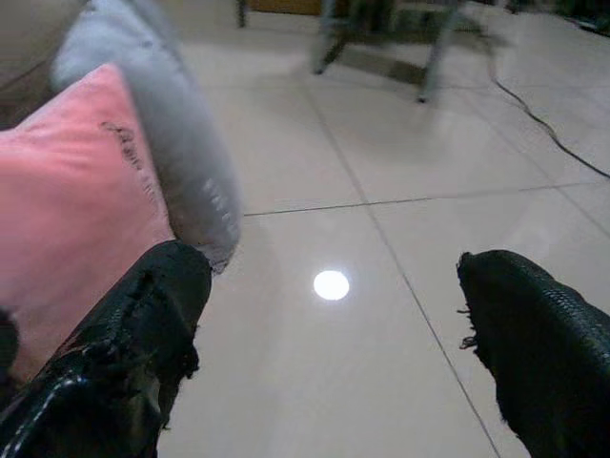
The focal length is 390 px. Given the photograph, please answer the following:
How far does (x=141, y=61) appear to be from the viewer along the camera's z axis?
1.661ft

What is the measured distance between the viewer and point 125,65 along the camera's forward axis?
473mm

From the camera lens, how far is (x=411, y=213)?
34.91 inches

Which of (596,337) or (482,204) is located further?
(482,204)

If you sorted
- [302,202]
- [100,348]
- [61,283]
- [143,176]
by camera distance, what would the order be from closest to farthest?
[100,348], [61,283], [143,176], [302,202]

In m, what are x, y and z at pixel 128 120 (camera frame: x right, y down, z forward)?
(-0.200, -0.121, 0.442)

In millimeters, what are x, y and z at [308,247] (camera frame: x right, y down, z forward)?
(9, 42, 787)

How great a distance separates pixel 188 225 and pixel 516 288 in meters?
0.568

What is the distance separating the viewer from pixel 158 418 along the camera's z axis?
0.230 feet

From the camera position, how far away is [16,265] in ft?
1.079

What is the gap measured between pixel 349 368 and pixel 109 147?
0.473 meters

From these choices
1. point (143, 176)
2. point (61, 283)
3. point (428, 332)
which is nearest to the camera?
point (61, 283)

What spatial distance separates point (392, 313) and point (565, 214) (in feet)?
1.847

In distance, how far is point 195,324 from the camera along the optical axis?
91 mm

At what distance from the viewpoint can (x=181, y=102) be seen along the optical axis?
0.564 metres

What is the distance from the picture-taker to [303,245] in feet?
2.582

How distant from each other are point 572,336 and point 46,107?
17.31 inches

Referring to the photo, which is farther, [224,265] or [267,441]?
[224,265]

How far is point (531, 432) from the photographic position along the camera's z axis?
0.243ft

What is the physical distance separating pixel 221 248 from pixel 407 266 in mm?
372

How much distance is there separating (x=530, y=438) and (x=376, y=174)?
91.7 cm

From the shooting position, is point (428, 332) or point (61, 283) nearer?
point (61, 283)

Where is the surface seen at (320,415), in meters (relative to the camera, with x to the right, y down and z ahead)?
(0.025, 0.278, 0.573)
